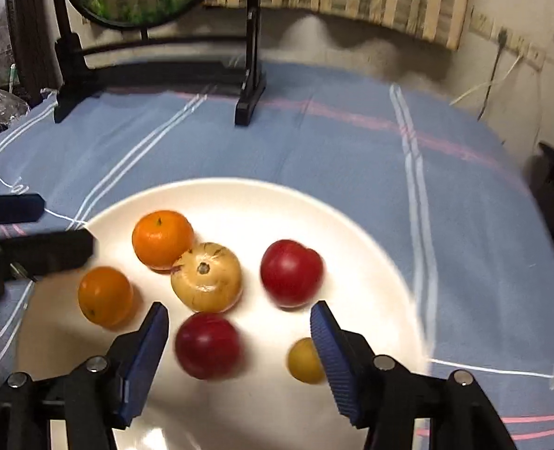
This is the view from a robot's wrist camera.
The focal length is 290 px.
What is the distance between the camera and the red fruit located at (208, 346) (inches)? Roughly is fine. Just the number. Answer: 5
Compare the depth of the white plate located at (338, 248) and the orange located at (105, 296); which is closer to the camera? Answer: orange
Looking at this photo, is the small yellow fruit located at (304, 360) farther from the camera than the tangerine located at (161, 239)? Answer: Nope
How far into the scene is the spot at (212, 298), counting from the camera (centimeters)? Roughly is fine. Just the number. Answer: 16
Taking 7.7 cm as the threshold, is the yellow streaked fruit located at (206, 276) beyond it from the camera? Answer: Yep
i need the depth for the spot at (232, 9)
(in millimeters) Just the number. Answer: 792
